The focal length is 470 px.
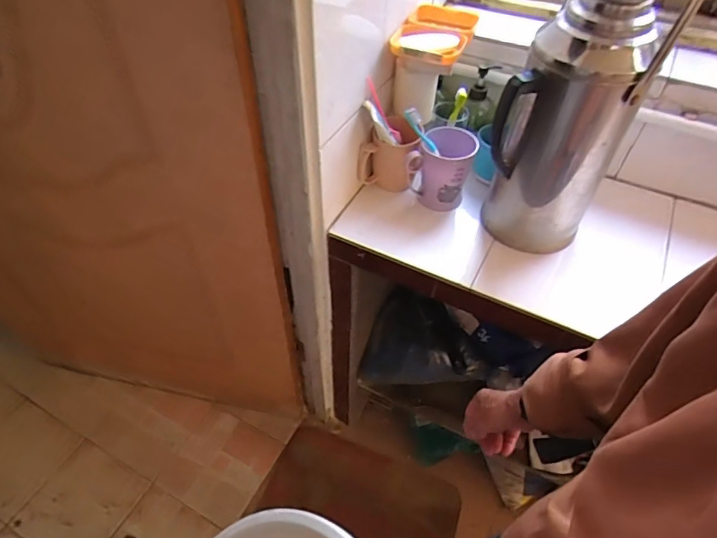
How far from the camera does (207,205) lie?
0.748 m

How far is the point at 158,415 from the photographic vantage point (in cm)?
130.3

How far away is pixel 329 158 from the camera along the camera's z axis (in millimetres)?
770

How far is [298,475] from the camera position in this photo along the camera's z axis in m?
1.222

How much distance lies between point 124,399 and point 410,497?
2.756ft

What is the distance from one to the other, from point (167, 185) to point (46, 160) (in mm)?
211

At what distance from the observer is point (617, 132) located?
59.3cm

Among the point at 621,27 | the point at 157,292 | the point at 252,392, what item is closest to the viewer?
the point at 621,27

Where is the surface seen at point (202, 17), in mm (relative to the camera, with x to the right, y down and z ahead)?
(-174, -280, 519)

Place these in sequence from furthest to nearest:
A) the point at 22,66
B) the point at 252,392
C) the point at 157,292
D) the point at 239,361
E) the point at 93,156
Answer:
the point at 252,392
the point at 239,361
the point at 157,292
the point at 93,156
the point at 22,66

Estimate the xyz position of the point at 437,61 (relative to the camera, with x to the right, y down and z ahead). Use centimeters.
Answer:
(11.5, -30.5, 69.7)

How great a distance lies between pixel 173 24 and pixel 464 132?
1.518 feet

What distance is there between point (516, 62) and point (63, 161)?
2.505 feet

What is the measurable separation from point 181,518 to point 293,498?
0.912 ft

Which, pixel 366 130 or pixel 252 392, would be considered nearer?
pixel 366 130

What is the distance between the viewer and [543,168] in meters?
0.719

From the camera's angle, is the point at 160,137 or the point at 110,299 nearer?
the point at 160,137

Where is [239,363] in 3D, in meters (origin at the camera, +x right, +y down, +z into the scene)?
(-0.295, 0.233, 1.154)

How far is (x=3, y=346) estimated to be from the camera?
1.434 meters

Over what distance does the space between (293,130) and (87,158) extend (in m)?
0.346

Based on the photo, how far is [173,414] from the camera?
130.6 centimetres

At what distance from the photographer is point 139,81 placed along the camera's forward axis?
1.959 feet

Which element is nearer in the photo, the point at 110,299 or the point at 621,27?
the point at 621,27
